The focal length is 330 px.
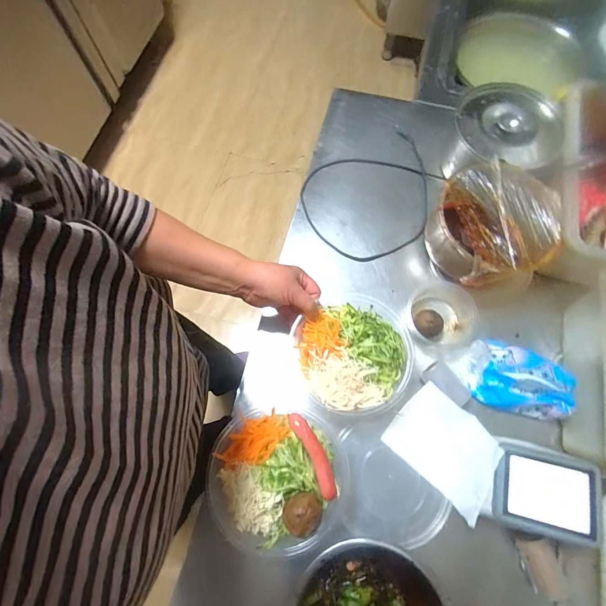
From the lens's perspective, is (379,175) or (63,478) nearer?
(63,478)

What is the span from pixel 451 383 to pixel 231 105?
6.885 feet

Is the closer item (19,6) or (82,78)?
(19,6)

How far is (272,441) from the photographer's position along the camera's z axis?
1.352 feet

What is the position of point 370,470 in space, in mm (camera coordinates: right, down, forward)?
(94, 232, 463)

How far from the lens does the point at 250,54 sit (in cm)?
224.2

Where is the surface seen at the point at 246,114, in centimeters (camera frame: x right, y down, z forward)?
(-33.8, -112.7, 199.0)

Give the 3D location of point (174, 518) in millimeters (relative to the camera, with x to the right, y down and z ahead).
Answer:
(-105, 176, 272)

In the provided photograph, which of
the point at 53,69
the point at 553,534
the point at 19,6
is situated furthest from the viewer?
the point at 53,69

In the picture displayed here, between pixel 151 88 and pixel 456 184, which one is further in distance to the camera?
pixel 151 88

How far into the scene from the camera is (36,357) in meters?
0.174

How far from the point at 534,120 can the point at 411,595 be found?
71.0 centimetres

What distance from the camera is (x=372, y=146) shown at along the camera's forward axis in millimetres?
641

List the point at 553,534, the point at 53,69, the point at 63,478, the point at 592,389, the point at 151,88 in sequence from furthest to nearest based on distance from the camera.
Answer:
the point at 151,88
the point at 53,69
the point at 592,389
the point at 553,534
the point at 63,478

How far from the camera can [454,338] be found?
1.699 feet

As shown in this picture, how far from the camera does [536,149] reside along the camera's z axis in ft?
1.723

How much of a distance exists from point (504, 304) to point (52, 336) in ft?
2.053

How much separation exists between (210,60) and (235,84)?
0.838ft

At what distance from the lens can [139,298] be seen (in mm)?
234

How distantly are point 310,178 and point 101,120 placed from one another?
1.716 metres

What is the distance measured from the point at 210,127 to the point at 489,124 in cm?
170.7

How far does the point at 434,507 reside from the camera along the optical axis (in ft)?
1.443

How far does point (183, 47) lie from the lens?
2.096m
